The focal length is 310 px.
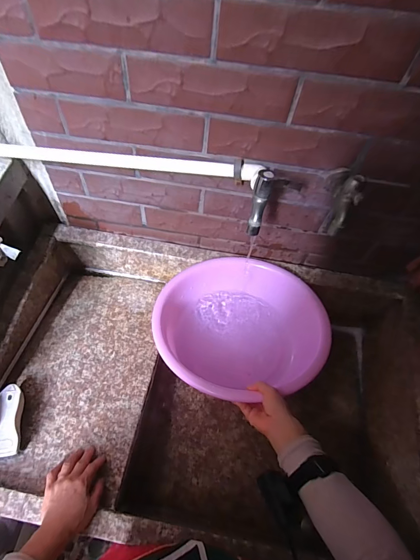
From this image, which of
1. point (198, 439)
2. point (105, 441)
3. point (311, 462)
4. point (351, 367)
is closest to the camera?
point (311, 462)

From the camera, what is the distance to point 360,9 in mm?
418

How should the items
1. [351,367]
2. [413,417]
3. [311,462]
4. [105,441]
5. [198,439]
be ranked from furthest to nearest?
[351,367]
[198,439]
[413,417]
[105,441]
[311,462]

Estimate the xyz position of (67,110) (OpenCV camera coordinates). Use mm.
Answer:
(-236, -264, 544)

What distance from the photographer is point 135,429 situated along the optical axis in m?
0.56

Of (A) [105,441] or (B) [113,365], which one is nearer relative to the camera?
(A) [105,441]

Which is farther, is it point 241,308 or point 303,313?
point 241,308

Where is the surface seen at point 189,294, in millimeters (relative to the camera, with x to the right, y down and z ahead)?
(-53, 42, 717)

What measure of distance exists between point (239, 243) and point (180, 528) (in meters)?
0.57

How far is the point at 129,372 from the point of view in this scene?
0.65 metres

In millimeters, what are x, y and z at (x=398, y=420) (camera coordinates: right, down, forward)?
(388, 301, 646)

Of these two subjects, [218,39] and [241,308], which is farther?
[241,308]

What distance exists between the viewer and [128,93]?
517 millimetres

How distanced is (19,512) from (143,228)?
598 millimetres

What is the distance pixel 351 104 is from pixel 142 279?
57.2 centimetres

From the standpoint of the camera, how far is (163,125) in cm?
54.5

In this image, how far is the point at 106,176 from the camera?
63.9cm

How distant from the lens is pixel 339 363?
84.0 centimetres

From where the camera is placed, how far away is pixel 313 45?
1.467 feet

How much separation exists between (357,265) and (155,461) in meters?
0.64

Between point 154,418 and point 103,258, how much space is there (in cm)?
43.0

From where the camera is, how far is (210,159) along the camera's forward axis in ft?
1.91

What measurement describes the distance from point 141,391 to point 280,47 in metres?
0.59
